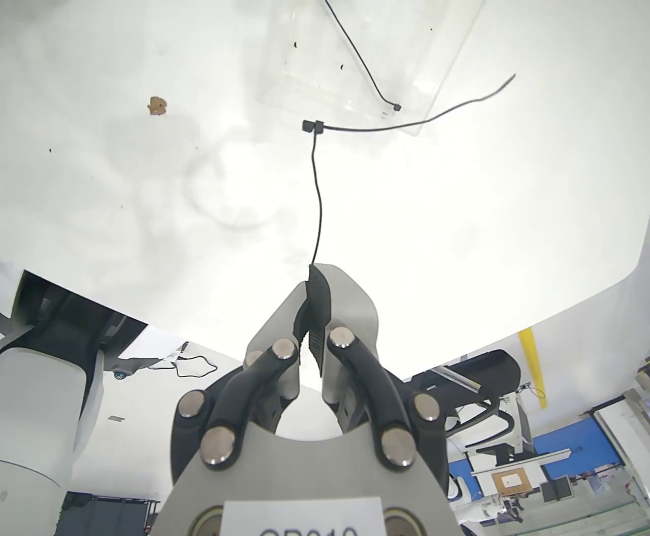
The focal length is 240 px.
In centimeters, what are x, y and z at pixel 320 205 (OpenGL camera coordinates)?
(0.3, 5.7, -23.0)

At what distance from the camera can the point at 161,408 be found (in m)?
2.001

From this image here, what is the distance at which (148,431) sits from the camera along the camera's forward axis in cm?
221.7

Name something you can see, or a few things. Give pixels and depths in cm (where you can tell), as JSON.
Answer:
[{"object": "brown scrap", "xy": [158, 105], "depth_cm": 16.6}, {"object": "clear plastic sheet", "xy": [304, 66]}]

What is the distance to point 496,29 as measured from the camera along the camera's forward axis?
5.77 inches

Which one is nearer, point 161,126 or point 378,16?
point 378,16

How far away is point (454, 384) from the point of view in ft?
3.055

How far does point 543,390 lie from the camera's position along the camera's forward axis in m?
2.664

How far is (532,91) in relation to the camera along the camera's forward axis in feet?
0.570

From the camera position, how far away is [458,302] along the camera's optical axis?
0.355 m

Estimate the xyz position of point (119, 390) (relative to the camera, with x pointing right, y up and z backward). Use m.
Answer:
(-1.409, -0.876, -1.735)

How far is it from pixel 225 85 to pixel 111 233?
17.5 centimetres

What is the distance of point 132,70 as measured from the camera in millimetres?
150

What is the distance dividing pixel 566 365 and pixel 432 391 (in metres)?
2.568

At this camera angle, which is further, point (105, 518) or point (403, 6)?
point (105, 518)

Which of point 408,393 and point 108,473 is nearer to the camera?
point 408,393

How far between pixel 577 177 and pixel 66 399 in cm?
77.3

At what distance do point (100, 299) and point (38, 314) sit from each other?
44.6 centimetres
